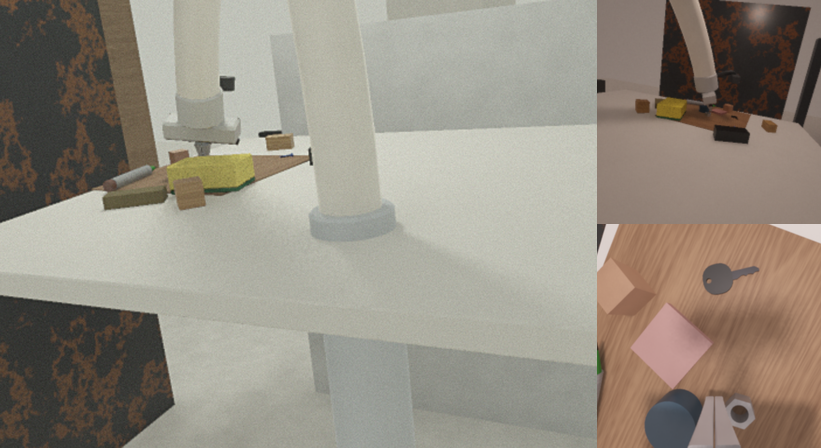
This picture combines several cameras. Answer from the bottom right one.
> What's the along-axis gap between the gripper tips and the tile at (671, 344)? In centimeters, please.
2.2
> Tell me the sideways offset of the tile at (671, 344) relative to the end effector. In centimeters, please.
left by 3.2
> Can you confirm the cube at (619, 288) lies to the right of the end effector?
no
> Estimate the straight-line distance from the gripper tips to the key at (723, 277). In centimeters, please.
8.7
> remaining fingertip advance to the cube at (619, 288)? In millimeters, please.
20
